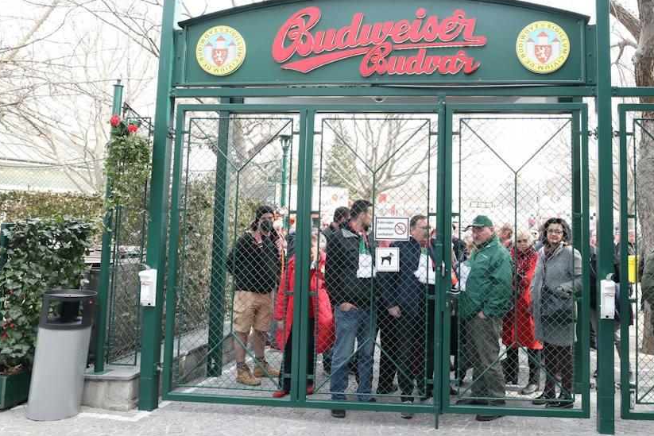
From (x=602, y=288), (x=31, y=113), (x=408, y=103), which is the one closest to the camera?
(x=602, y=288)

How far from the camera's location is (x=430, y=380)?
5.55 m

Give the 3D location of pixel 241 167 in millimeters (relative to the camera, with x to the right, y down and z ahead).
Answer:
(-851, -552, 6261)

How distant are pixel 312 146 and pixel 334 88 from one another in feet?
2.03

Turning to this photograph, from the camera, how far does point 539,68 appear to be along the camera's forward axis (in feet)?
16.3

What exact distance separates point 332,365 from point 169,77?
3371 mm

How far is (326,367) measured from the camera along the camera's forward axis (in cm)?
628

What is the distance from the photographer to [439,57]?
17.3 ft

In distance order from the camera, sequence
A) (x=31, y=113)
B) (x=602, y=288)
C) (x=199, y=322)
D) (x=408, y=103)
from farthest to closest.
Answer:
(x=31, y=113)
(x=199, y=322)
(x=408, y=103)
(x=602, y=288)

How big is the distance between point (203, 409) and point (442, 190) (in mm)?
3167

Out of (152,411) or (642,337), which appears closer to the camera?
(152,411)

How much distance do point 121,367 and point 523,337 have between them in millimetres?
4162

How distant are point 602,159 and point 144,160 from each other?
4428mm

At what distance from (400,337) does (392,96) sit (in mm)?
2391

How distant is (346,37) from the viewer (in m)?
5.52

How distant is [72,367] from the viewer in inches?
231

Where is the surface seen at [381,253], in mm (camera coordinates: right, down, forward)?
(550, 333, 5353)

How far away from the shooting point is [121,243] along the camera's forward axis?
6445 mm

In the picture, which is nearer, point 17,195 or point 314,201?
point 314,201

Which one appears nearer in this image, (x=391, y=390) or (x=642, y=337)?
(x=391, y=390)

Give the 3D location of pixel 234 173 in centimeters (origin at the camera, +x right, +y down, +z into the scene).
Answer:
(-101, -54, 687)

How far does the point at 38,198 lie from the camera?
13.5 m

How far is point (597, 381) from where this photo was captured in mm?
4587
